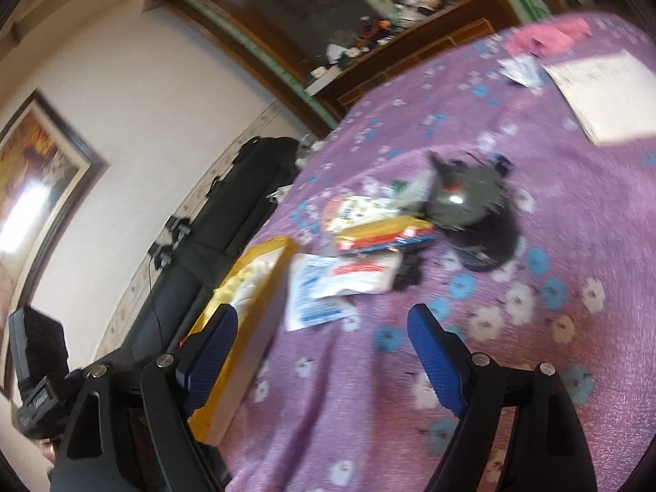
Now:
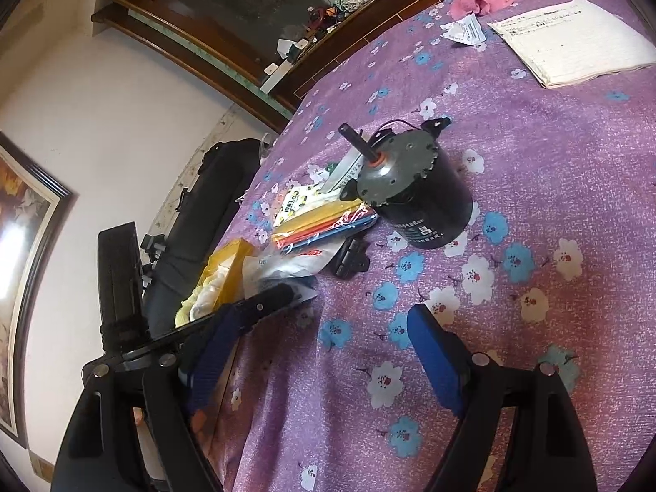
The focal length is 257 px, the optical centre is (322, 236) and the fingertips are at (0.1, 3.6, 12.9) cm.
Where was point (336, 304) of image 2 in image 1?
[388, 312]
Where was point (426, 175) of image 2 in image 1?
[496, 210]
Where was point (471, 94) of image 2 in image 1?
[527, 137]
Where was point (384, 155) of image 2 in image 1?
[458, 185]
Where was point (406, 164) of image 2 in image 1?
[478, 197]
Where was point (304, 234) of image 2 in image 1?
[364, 243]
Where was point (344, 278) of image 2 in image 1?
[398, 288]
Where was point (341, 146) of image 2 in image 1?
[399, 164]
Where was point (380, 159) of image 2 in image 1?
[454, 188]
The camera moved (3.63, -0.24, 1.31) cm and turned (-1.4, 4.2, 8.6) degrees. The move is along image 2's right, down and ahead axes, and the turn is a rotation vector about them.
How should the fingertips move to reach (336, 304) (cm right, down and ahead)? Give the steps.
In image 1: (388, 312)
Lens distortion: too large to triangulate
Depth by eye ≈ 18.4 cm
Right of the camera = (x - centre x) · depth / focal length = (336 - 322) · 18.4 / 257 = 1.0 cm
Down from the camera = (y - centre y) · depth / focal length = (304 - 236) · 18.4 / 257 = 4.9 cm
From the fingertips = (right, down, depth) - fingertips = (1.0, 4.9, 18.4) - (0.1, 3.6, 12.9) = (0.9, 1.3, 5.5) cm
Between the fingers? no
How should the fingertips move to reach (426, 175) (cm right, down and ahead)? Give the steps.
In image 1: (496, 210)
Lens distortion: too large to triangulate
Depth by eye ≈ 11.7 cm
Right of the camera ≈ 5.1 cm
Down from the camera ≈ -3.0 cm
From the fingertips = (right, down, depth) - fingertips = (5.1, -3.0, 11.7) - (0.1, 3.6, 12.9) = (5.0, -6.6, -1.2) cm
Between the fingers? no
